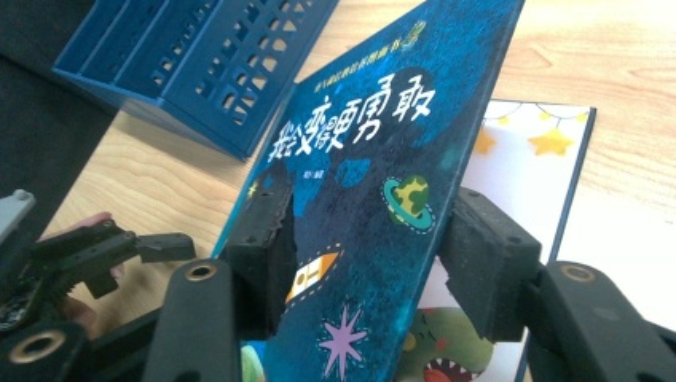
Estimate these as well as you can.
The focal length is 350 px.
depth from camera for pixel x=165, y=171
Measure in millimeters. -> Roughly 359mm
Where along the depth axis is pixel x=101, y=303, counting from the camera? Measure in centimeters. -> Roughly 32.7cm
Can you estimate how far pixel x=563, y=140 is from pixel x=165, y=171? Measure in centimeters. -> Roughly 34.8cm
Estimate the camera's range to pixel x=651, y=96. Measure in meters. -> Roughly 0.175m
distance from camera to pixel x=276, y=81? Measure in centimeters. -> Roughly 30.3cm
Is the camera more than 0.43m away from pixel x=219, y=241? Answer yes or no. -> No
